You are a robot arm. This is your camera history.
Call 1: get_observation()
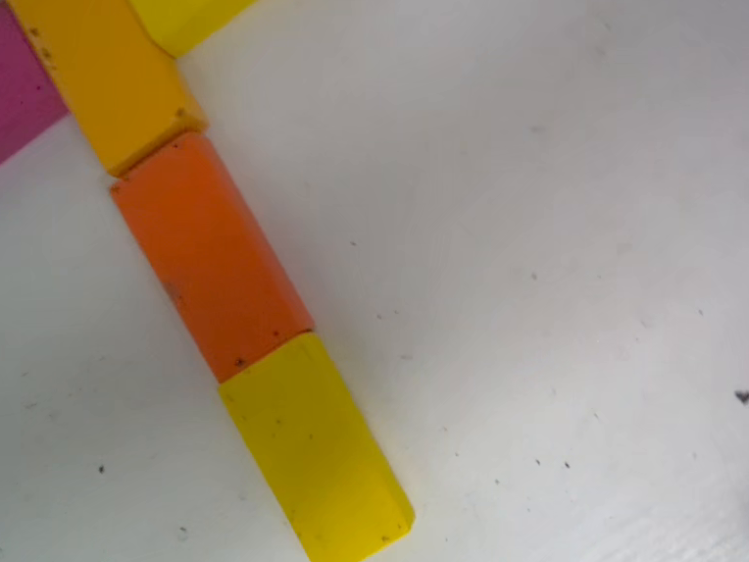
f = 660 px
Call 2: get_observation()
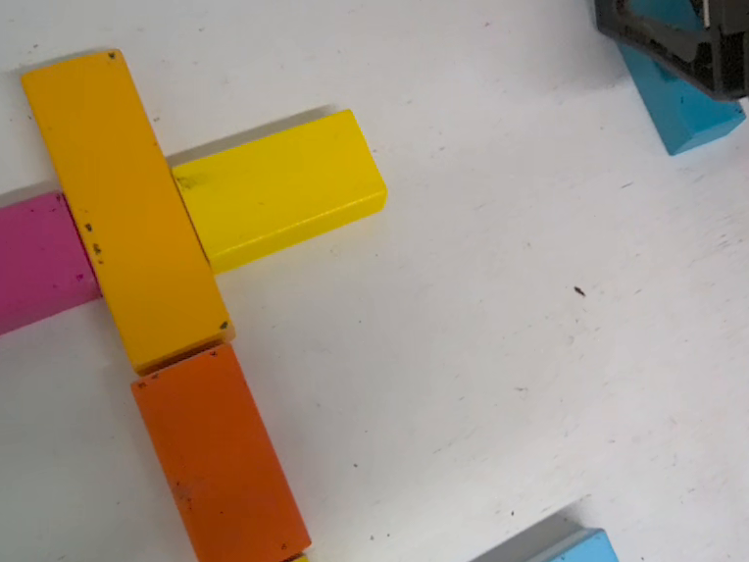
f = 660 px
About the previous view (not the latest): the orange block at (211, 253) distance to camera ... 7 inches
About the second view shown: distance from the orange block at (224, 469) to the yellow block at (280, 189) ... 3 inches
